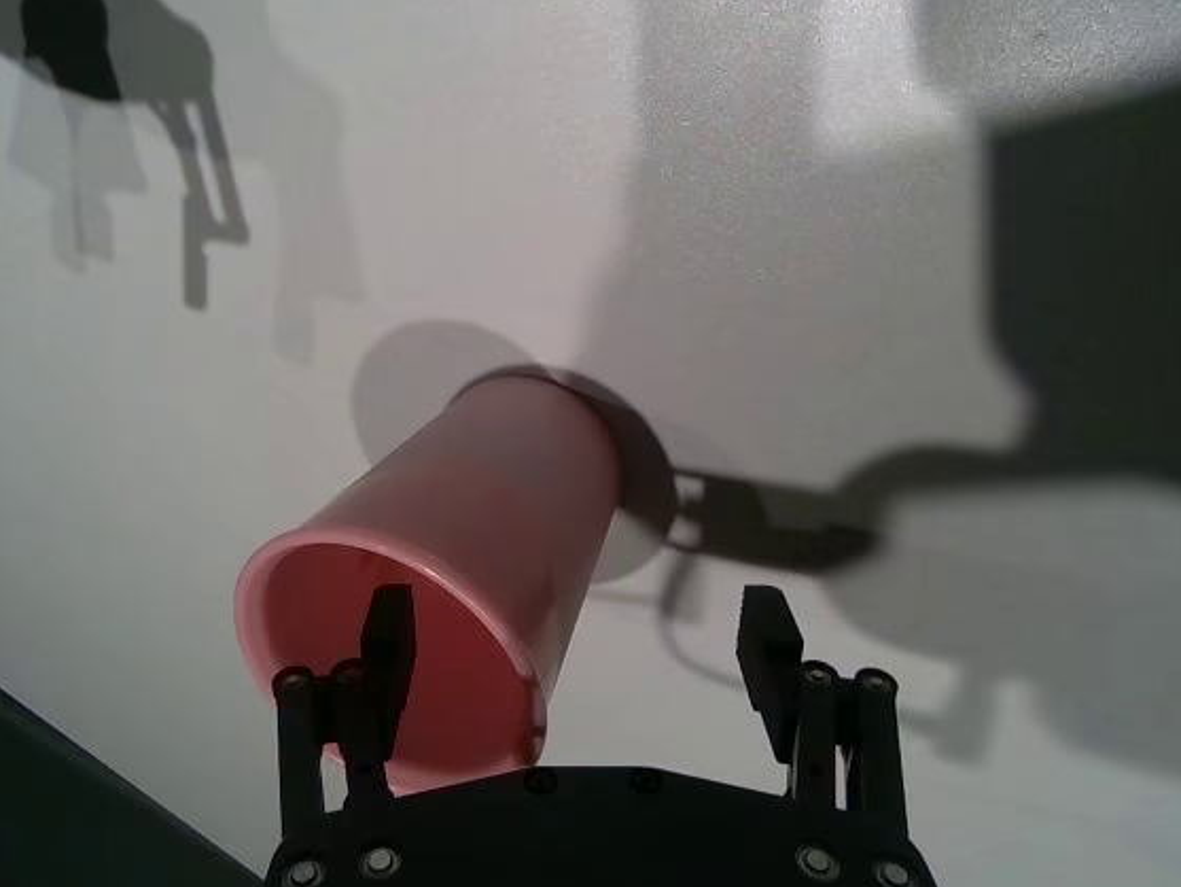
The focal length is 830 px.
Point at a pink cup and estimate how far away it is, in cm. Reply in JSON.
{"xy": [486, 514], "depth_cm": 16.2}
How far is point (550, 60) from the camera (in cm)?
18.0
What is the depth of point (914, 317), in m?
0.18
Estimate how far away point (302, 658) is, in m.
0.18
